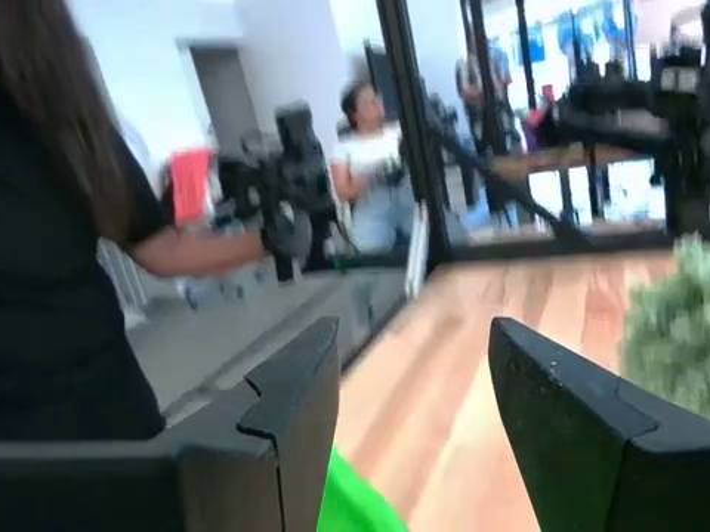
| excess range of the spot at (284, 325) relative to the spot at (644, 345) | 2916mm |
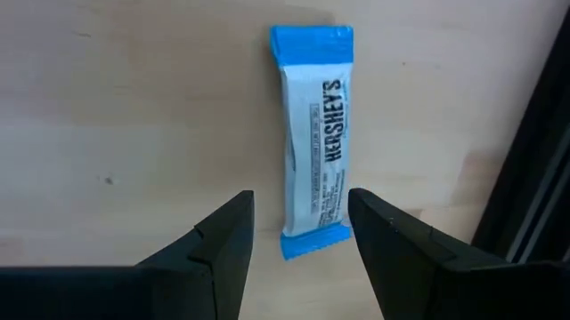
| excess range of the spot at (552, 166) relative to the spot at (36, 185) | 44mm |
